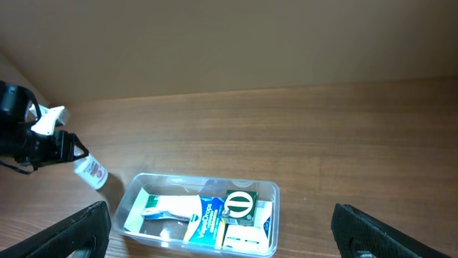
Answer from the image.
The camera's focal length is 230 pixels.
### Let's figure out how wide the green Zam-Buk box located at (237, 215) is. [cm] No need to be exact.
A grasp on the green Zam-Buk box located at (237, 215) requires a jaw opening of about 6 cm.

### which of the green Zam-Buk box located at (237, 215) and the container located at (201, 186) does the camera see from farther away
Of the green Zam-Buk box located at (237, 215) and the container located at (201, 186), the one farther from the camera is the container.

